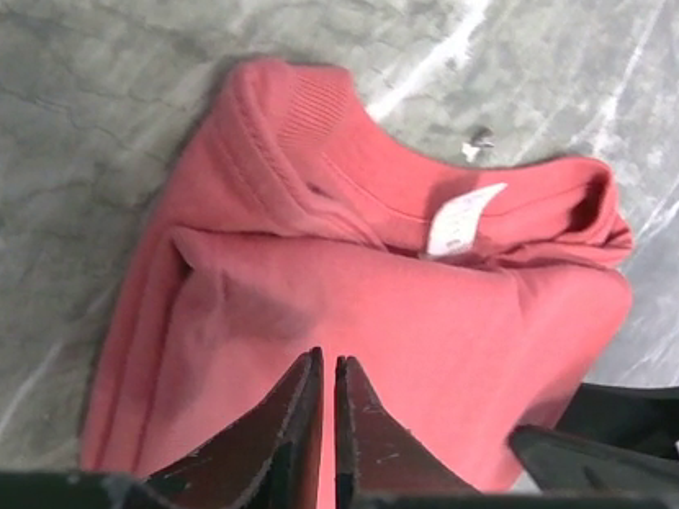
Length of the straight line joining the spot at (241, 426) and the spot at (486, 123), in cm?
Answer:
15
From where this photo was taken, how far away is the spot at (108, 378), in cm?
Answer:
15
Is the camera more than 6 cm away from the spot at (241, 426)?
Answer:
yes
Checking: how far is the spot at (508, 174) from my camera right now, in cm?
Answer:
23
